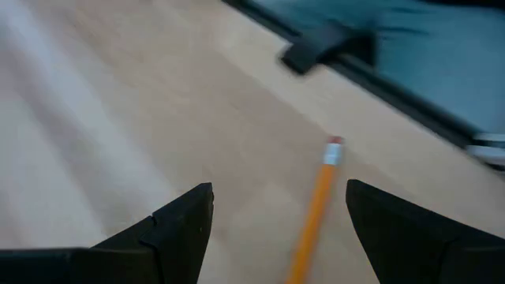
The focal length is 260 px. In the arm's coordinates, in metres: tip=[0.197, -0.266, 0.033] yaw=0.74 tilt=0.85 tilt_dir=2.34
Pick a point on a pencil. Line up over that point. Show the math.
Pencil: pixel (313, 214)
Where the gripper would land: (275, 212)
Offset right in the image ≈ 0.021 m
Offset up in the image ≈ -0.003 m
Image right, in the arm's axes = (cos(yaw), sin(yaw)) = (cos(0.74), sin(0.74)) = (0.738, 0.674)
Image up, in the arm's axes = (-sin(yaw), cos(yaw)) = (-0.674, 0.738)
Move = offset right × image right + offset up × image up = 0.021 × (0.738, 0.674) + (-0.003) × (-0.674, 0.738) = (0.018, 0.012) m
New position = tip + move = (0.197, -0.266) + (0.018, 0.012) = (0.215, -0.254) m
Distance to move = √(0.018² + 0.012²) = 0.022 m
Lined up already (within 0.02 m)? 0.022 ≥ 0.02, so no
